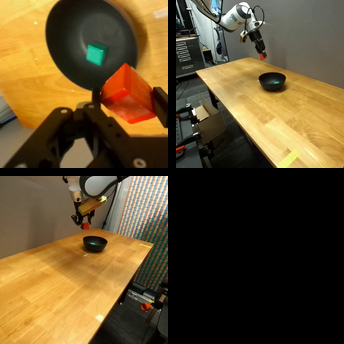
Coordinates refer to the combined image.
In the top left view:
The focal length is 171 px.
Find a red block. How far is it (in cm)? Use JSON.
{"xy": [129, 95], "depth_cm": 13.3}
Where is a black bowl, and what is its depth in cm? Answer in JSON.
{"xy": [61, 37], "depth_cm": 35.3}
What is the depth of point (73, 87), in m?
0.463
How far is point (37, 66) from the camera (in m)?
0.478
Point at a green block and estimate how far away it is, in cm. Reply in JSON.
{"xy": [96, 54], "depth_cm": 33.5}
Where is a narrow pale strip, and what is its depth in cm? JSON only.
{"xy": [167, 10], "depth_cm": 26.6}
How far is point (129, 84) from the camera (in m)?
0.138
